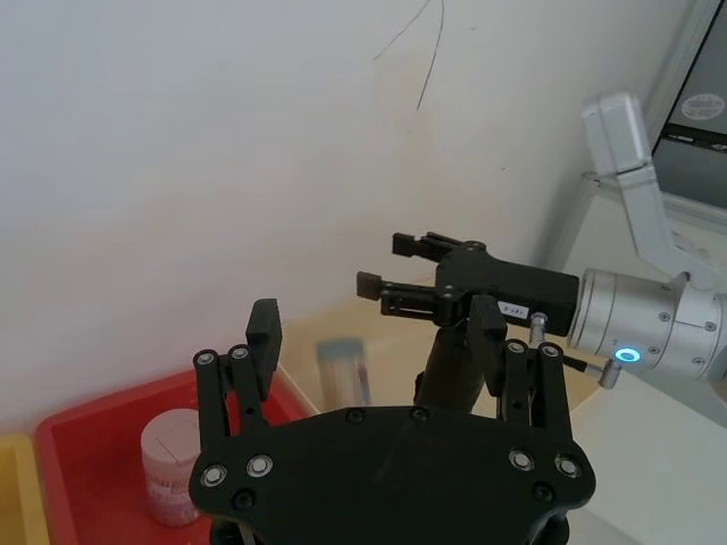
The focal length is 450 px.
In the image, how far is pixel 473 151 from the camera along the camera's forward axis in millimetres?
580

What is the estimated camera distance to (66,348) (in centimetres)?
32.8

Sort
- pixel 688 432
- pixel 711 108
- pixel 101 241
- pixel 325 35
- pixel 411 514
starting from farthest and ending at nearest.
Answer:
1. pixel 711 108
2. pixel 688 432
3. pixel 325 35
4. pixel 101 241
5. pixel 411 514

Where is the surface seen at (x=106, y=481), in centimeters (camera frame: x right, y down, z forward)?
(-21.4, 17.4, 36.9)

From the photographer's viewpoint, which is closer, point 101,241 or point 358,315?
point 101,241

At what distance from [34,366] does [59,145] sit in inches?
6.24

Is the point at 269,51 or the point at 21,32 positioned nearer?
the point at 21,32

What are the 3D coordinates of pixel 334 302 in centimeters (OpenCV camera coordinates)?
(-3.3, 3.4, 53.5)

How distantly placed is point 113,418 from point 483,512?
36.4cm

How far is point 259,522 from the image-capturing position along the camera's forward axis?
0.092m

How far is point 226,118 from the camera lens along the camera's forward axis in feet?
1.130

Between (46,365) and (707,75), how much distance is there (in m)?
1.046

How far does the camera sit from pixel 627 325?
0.261 m

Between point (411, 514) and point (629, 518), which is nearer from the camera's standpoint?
point (411, 514)

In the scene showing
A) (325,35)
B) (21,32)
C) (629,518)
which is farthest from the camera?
(629,518)

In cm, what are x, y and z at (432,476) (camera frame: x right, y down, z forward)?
(1.6, 4.6, 10.0)

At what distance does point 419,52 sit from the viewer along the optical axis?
0.443 meters

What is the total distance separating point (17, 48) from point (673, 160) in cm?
100.0

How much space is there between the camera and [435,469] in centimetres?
10.2

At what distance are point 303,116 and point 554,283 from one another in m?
0.250

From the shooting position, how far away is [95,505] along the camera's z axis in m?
0.352

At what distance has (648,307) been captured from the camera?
0.259m

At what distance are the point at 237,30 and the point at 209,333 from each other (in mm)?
259
